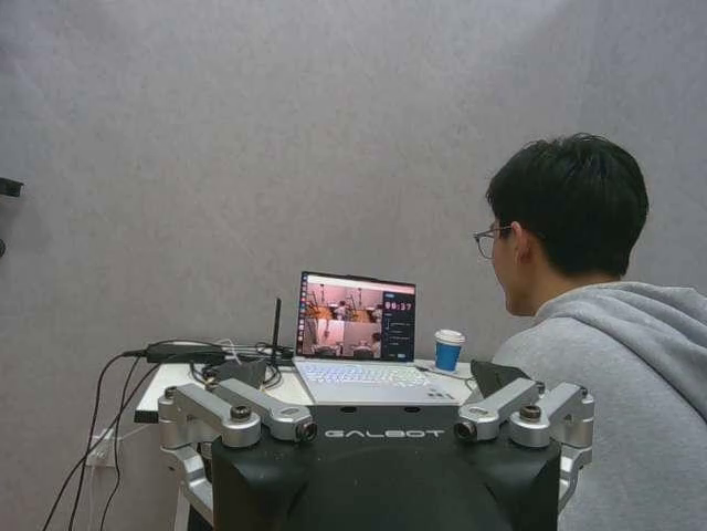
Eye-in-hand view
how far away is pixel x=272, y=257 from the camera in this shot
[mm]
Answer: Somewhere near 1331 mm.
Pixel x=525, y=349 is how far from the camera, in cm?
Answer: About 45.0 cm from the camera.
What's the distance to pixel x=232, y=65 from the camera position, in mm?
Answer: Roughly 1256 mm from the viewpoint.
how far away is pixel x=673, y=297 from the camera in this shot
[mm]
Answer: About 471 mm.
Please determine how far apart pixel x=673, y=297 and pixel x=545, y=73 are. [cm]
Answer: It comes to 128.6 cm.
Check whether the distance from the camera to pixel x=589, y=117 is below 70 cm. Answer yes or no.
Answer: no
